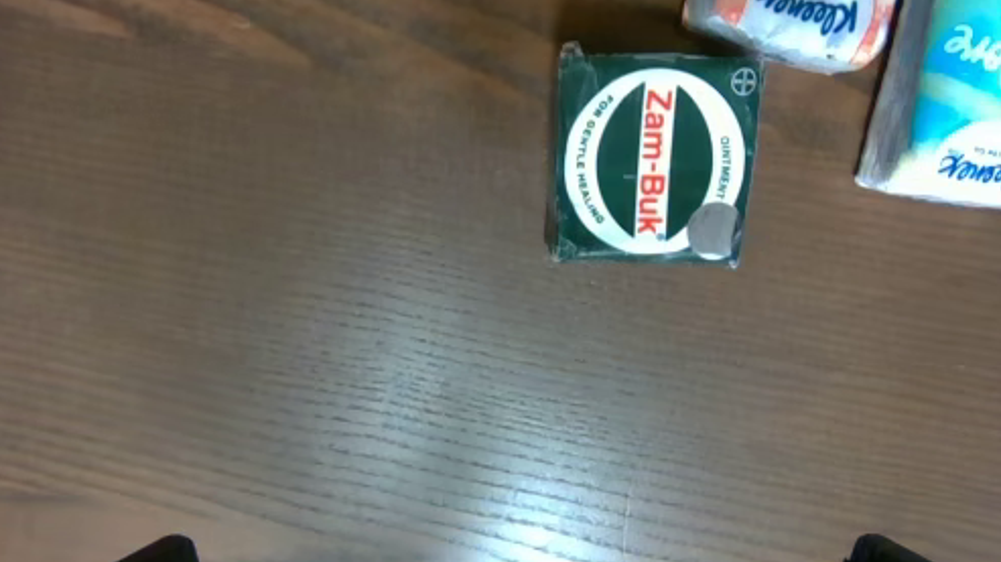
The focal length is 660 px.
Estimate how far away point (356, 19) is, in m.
0.214
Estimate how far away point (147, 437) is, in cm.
25.9
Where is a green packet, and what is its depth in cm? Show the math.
Position in the image: (656, 141)
Endpoints: (645, 261), (662, 55)
Apparent size = √((662 - 645)² + (261 - 55)²) = 207 px
Physical size ≈ 6.1 cm
Distance = focal length × physical size / apparent size = 660 × 6.1 / 207 = 19.4 cm
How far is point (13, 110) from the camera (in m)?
0.225
